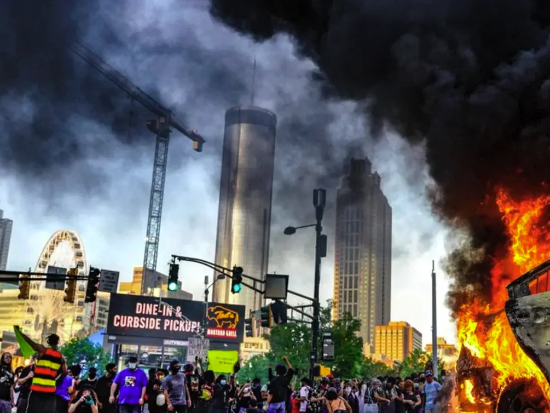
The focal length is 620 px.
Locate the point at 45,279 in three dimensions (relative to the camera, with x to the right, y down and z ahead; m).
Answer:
(-7.85, 2.49, 21.89)

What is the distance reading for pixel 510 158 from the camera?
1219 cm

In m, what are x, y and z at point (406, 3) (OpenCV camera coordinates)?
(2.98, -4.59, 13.81)

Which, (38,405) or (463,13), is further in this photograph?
(463,13)

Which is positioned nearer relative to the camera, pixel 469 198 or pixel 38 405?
pixel 38 405

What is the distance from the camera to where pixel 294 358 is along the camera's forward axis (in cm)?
5792

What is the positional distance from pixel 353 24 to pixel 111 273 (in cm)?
1902

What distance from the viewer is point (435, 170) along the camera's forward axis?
1387cm

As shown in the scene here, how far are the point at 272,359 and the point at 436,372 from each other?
4225cm

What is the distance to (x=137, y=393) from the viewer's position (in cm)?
1146

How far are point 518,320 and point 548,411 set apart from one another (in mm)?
2067

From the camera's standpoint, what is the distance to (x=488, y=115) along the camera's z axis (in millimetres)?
12087

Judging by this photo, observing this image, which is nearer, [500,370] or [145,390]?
[500,370]

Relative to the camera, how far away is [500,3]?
12956 mm

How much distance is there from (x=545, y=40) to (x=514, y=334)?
765cm

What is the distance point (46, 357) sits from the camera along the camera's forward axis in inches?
361

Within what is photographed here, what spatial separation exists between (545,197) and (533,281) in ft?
11.8

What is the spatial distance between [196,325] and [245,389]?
39.6m

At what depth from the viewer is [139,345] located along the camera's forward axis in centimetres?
5246

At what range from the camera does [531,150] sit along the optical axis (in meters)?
11.6

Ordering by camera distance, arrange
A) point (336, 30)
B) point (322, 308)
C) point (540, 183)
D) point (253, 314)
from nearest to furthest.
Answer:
1. point (540, 183)
2. point (336, 30)
3. point (253, 314)
4. point (322, 308)

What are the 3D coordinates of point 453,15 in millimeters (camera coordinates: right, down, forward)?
(3897, -4168, 13288)

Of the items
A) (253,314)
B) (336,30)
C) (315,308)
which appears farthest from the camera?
(253,314)
